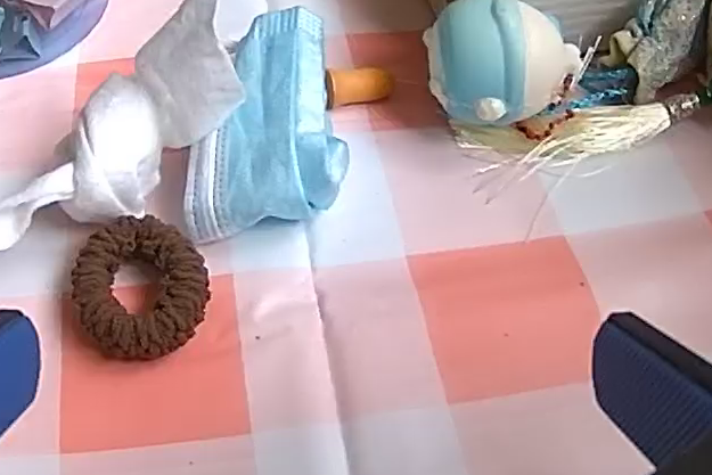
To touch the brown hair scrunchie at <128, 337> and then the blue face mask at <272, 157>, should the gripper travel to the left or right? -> right
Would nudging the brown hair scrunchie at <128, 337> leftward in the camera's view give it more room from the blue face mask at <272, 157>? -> yes
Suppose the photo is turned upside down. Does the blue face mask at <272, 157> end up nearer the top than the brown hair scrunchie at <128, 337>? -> no
